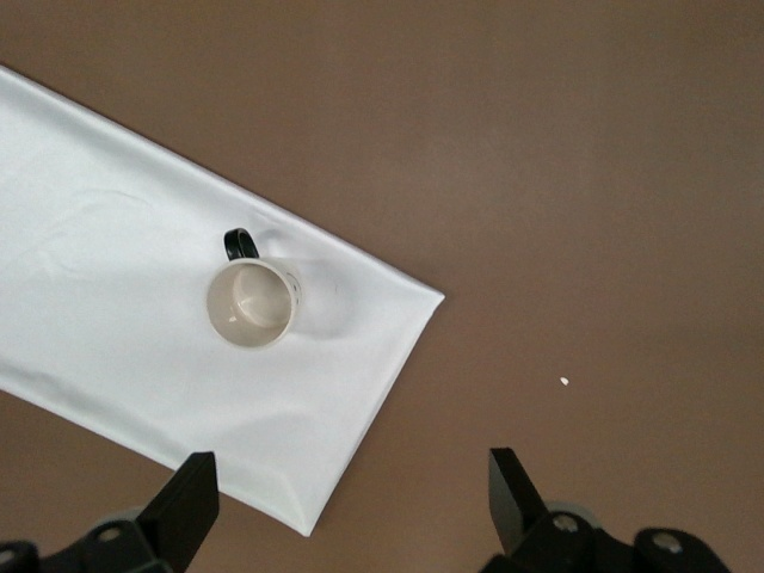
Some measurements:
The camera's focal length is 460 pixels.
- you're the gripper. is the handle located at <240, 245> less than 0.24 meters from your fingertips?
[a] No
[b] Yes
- [a]
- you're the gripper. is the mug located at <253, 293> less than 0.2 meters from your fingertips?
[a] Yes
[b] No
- [b]
